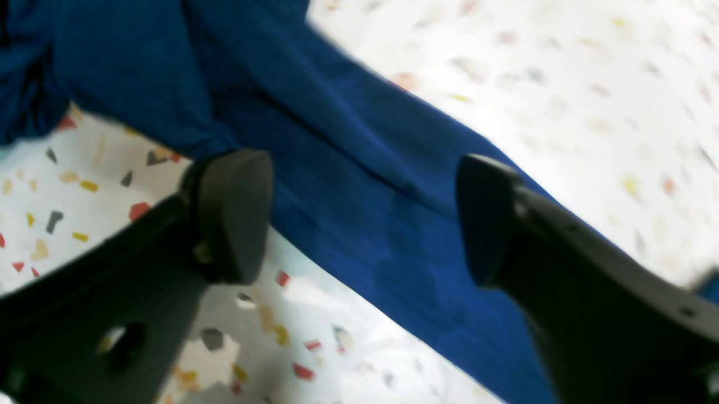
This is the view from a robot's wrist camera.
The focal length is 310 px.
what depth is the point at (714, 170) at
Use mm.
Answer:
About 186 mm.
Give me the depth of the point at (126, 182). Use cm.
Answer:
About 17.4 cm.
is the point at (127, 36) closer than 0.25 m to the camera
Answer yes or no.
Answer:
Yes.
